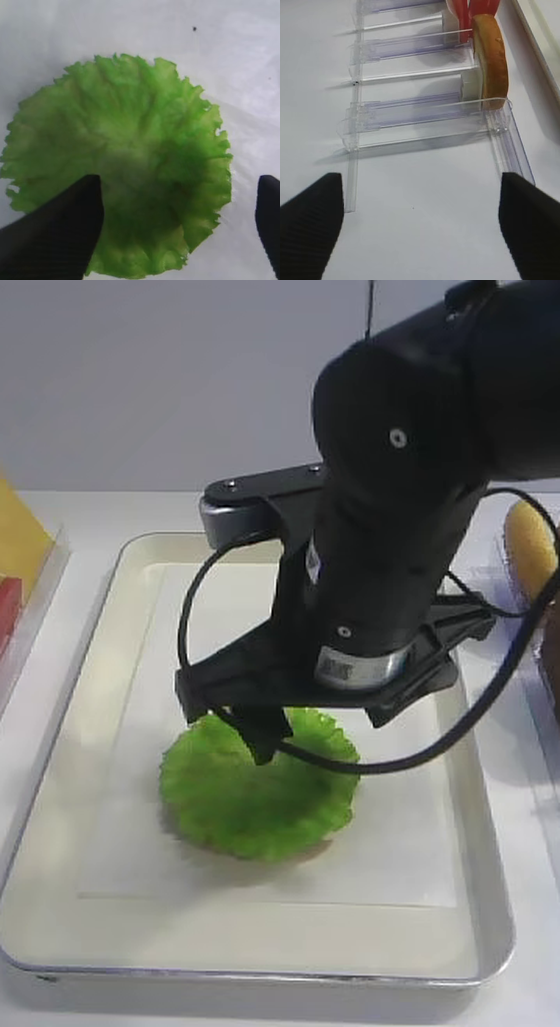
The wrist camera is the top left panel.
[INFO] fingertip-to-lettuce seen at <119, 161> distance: 0.042 m
